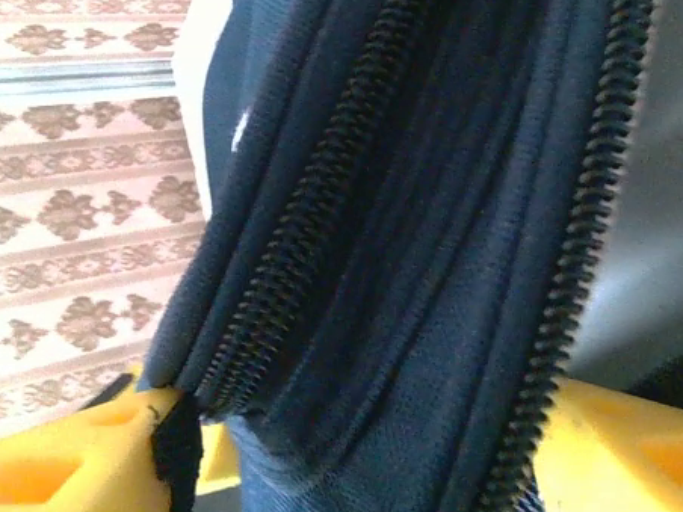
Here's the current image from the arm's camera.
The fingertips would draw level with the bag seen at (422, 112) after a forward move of 0.5 in.
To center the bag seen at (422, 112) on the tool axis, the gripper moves 0.3 in right and 1.8 in up.
